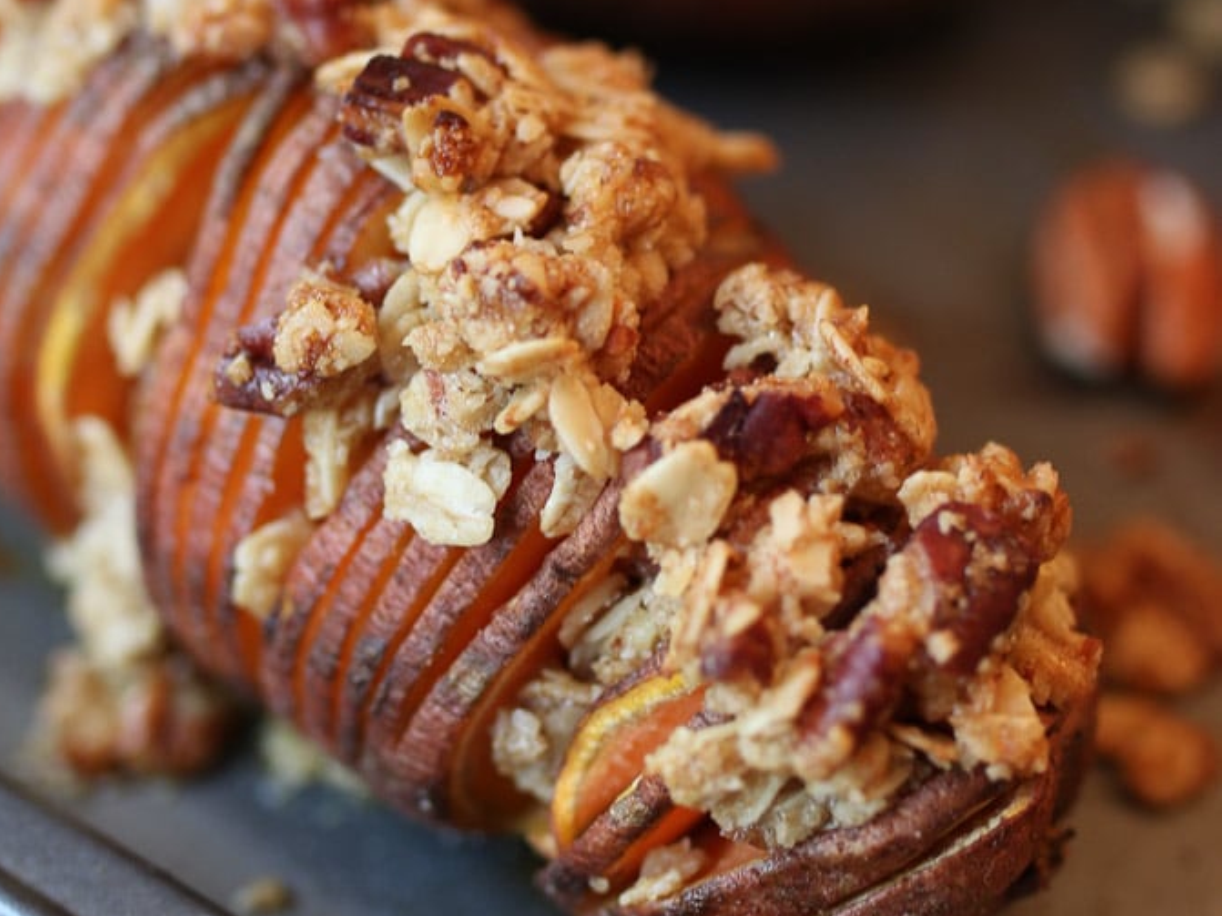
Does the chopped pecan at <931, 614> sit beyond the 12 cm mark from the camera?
yes
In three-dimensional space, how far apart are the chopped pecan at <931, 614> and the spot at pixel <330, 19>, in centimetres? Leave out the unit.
8.2
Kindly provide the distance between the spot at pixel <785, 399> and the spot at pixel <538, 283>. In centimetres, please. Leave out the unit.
2.3
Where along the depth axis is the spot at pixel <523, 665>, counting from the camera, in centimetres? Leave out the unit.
27.5
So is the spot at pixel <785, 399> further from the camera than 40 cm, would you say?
no
